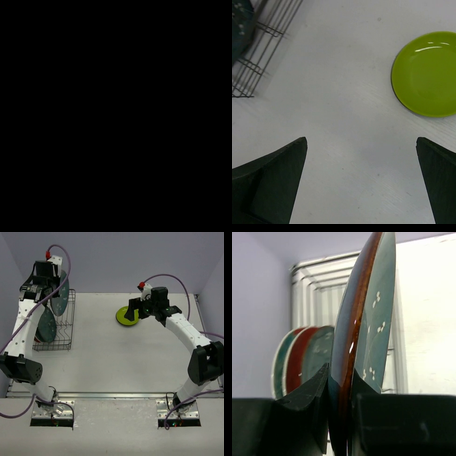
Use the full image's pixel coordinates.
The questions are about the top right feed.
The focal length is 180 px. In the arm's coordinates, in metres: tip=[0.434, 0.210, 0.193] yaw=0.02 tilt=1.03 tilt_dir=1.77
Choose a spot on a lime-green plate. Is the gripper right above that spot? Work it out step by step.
Lime-green plate: at (439, 73)
Going straight down, the gripper lands at: (392, 142)
Offset right in the image ~ 0.087 m
Offset up in the image ~ 0.118 m
Image right, in the arm's axes = (cos(yaw), sin(yaw)) = (cos(0.02), sin(0.02)) = (1.000, 0.020)
Image up, in the arm's axes = (-sin(yaw), cos(yaw)) = (-0.020, 1.000)
Move = offset right * image right + offset up * image up = 0.087 * (1.000, 0.020) + 0.118 * (-0.020, 1.000) = (0.085, 0.120) m
Target = tip + move = (0.434, 0.210) + (0.085, 0.120) = (0.519, 0.330) m
Distance to move = sqrt(0.085**2 + 0.120**2) = 0.147 m
Lined up (within 0.02 m)? 0.147 >= 0.02, so no
